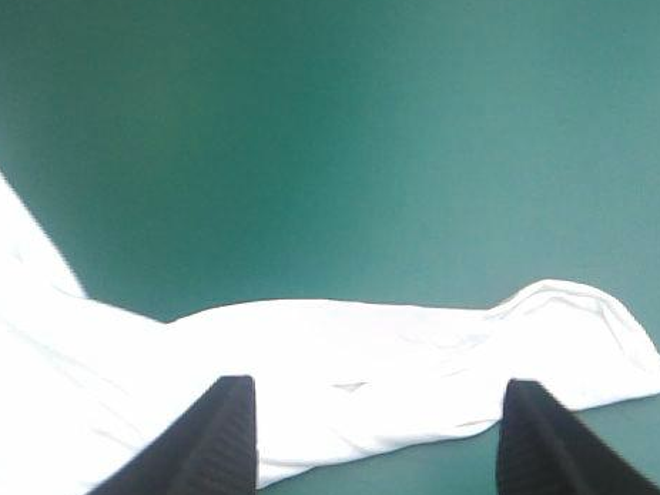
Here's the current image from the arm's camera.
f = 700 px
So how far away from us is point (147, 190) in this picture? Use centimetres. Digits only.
43.6

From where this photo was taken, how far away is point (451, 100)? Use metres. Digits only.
0.412

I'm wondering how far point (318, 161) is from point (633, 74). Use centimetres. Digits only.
18.7

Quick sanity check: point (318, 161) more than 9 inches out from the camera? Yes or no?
Yes.

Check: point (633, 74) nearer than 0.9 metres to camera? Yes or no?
Yes.

